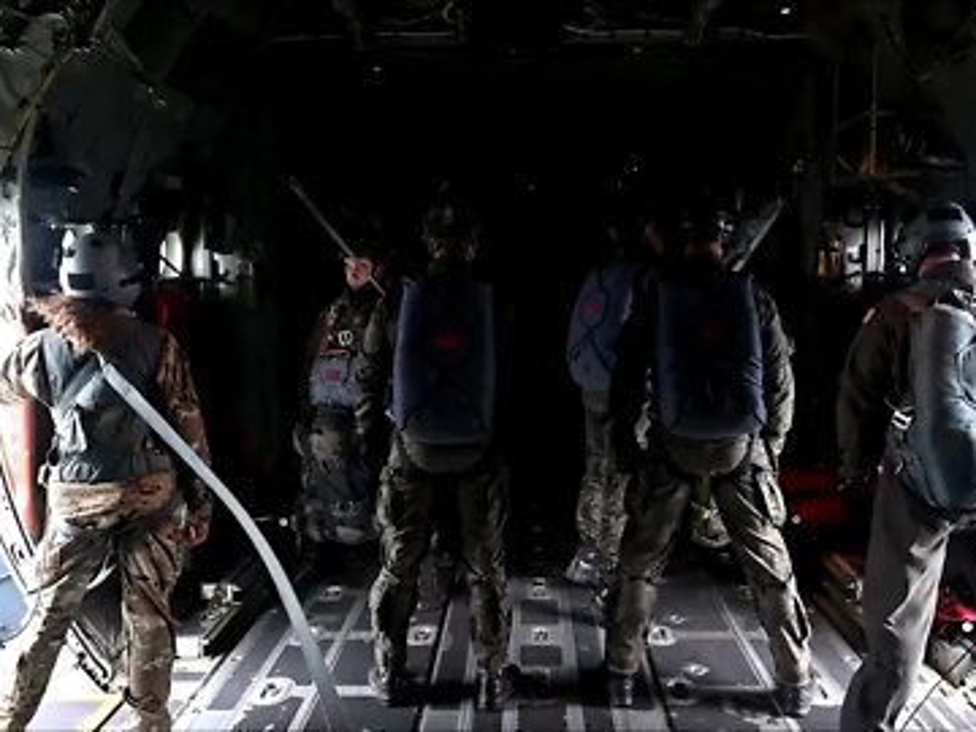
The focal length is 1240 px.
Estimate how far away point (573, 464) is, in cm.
361.9
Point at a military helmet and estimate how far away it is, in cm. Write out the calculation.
Location: (101, 269)
Endpoints: (63, 256), (139, 286)
Span in the image = √((139 - 63)² + (286 - 256)²) = 82 px
Real span ≈ 22.5 cm
Depth = focal length × real span / span in the image = 1240 × 22.5 / 82 = 340.2 cm
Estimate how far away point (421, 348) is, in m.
3.479
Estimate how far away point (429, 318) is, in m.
3.498
